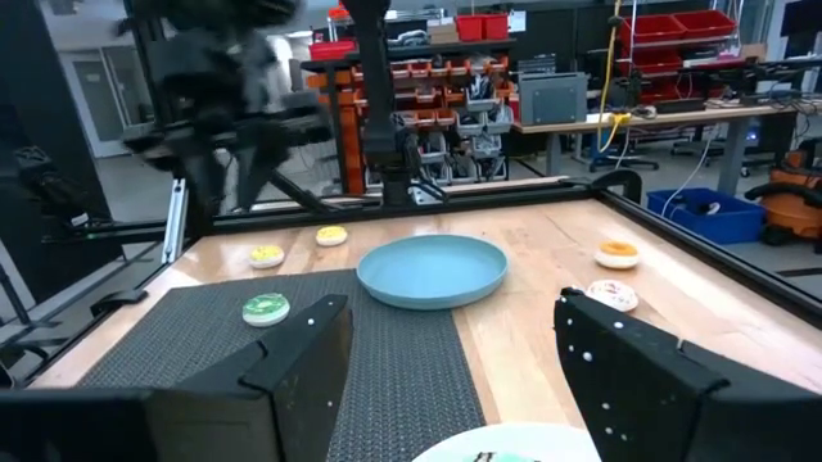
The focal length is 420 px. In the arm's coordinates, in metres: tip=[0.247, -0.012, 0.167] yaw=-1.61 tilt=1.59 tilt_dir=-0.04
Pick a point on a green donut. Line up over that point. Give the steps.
Green donut: at (267, 307)
Where the gripper would land: below the picture
Offset right in the picture ~ -0.182 m
Offset up in the picture ~ 0.298 m
Picture right, in the arm's axes = (cos(yaw), sin(yaw)) = (cos(-1.61), sin(-1.61)) = (-0.039, -0.999)
Picture up, in the arm's axes = (-sin(yaw), cos(yaw)) = (0.999, -0.039)
Move = offset right * picture right + offset up * picture up = -0.182 * (-0.039, -0.999) + 0.298 * (0.999, -0.039) = (0.305, 0.170) m
New position = tip + move = (0.247, -0.012) + (0.305, 0.170) = (0.552, 0.158) m
Distance to move = sqrt(0.305**2 + 0.170**2) = 0.349 m
Lined up before the move (within 0.02 m)? 0.349 >= 0.02, so no
